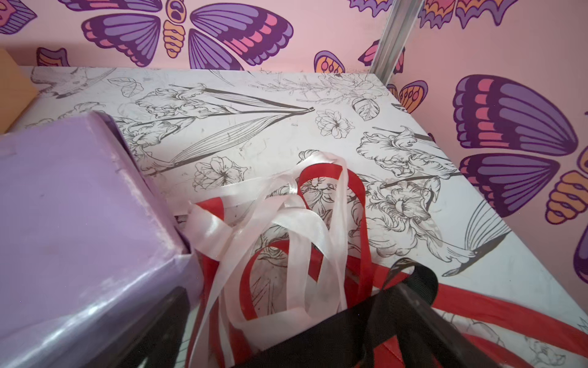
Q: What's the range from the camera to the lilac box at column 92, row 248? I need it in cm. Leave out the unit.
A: 8.6
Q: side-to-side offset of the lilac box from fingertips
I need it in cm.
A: 8.2 to the left
